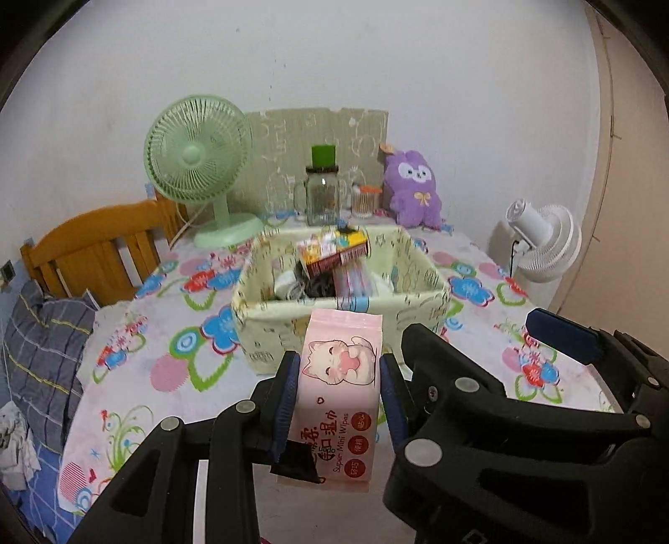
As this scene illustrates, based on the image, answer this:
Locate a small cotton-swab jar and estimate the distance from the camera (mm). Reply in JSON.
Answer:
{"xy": [364, 201], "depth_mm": 604}

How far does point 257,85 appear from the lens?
0.456 meters

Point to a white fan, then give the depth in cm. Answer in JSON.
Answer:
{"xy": [540, 243], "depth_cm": 62.0}

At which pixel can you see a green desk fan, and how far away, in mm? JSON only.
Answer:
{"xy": [200, 168], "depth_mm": 368}

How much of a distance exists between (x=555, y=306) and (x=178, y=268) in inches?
62.96

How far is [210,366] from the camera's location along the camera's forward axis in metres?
0.264

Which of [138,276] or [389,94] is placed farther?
[138,276]

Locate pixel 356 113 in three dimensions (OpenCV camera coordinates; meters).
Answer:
(0.050, -0.457, 0.540)

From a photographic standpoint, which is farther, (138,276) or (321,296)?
(138,276)

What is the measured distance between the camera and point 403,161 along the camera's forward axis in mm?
579

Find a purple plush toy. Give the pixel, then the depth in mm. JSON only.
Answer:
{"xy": [414, 188], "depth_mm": 558}

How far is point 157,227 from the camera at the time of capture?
1.988 ft

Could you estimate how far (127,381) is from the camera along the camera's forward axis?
0.752ft

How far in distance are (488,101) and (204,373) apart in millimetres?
956

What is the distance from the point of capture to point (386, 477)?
0.173 metres

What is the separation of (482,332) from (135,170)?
88.3cm

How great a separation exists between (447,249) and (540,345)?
28.4 cm

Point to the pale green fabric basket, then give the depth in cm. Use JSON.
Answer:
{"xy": [271, 314], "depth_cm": 19.7}

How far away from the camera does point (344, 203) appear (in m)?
0.679

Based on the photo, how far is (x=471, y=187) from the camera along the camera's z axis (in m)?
0.697

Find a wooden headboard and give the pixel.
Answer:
[95,247]

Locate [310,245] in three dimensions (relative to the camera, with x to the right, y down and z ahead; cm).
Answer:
(-3.0, -5.2, 28.2)

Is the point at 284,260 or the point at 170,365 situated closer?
the point at 170,365
